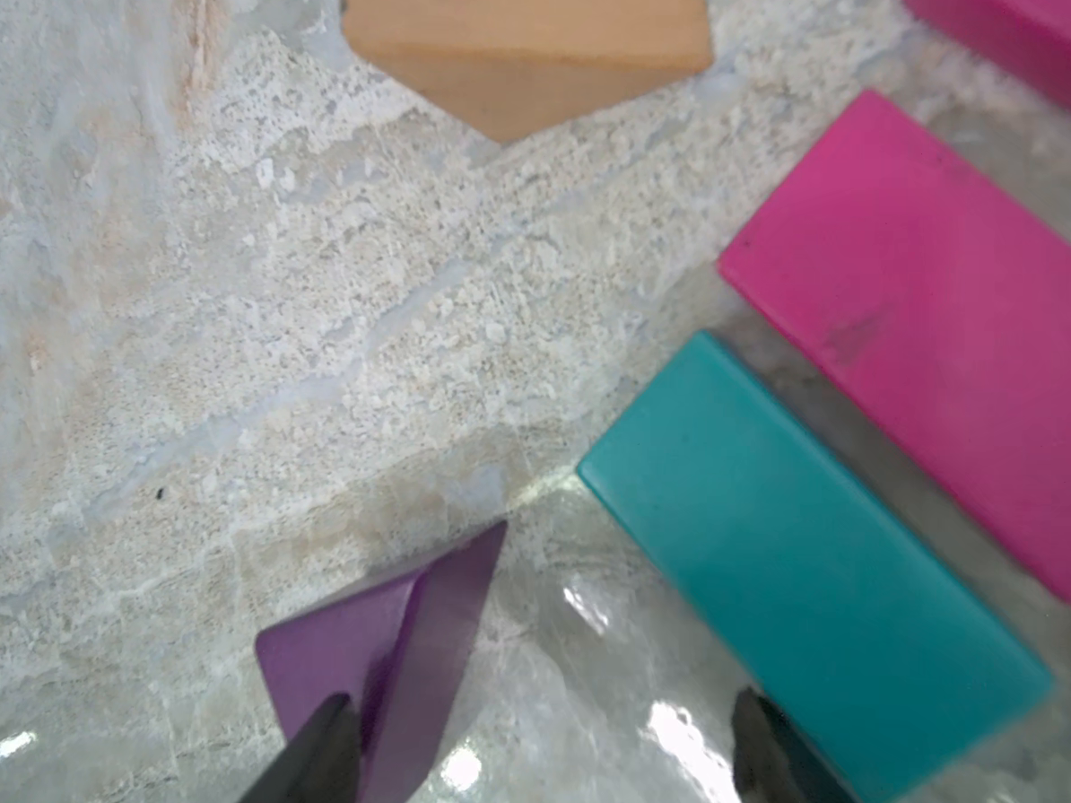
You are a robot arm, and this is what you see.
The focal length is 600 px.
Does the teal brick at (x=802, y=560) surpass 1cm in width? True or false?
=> true
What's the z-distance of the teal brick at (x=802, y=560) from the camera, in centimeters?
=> I'd say 8cm.
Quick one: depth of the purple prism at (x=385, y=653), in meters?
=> Around 0.10m.
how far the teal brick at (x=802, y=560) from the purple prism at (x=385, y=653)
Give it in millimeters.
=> My estimate is 65mm.
